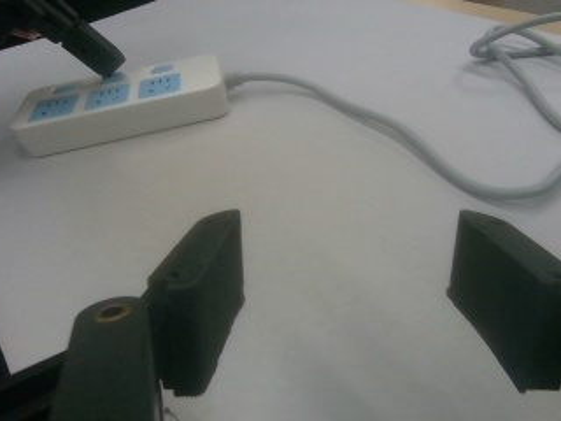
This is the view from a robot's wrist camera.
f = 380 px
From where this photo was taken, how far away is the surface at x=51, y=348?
approximately 202 mm
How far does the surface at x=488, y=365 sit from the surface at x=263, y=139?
approximately 209 mm
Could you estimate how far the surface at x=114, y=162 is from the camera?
approximately 301 mm
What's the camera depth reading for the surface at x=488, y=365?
approximately 161 mm
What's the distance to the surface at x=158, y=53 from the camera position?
approximately 424 mm
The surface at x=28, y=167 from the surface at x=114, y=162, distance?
approximately 70 mm
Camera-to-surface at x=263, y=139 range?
approximately 294 mm
